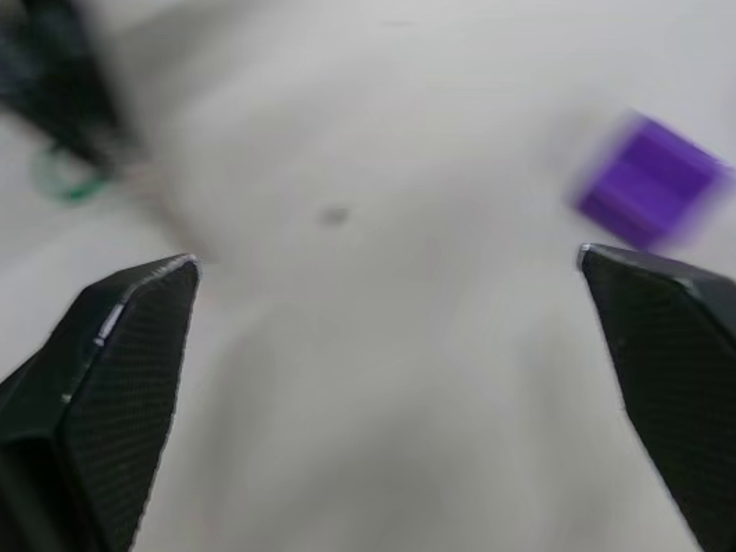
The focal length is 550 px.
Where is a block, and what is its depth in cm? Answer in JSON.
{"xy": [660, 178], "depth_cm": 15.8}
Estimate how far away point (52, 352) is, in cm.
6.3
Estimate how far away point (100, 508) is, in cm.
6.2
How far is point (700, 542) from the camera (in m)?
0.071
